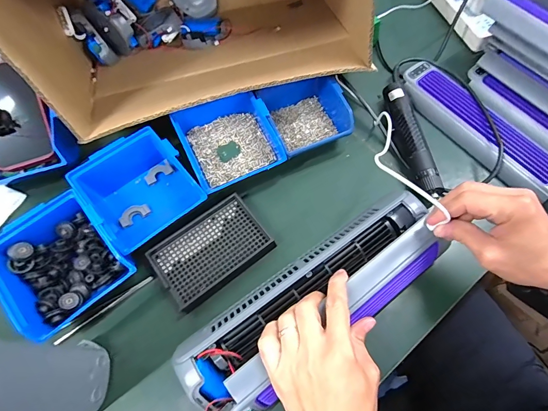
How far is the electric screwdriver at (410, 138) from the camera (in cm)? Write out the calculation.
Edges: (389, 83), (431, 193)
True span across the line of sight: about 17.8 cm
Apparent span = sqrt((431 - 389)^2 + (193 - 83)^2) = 118 px
Focal length: about 340 px
Depth = focal length * true span / apparent span = 340 * 17.8 / 118 = 51.3 cm
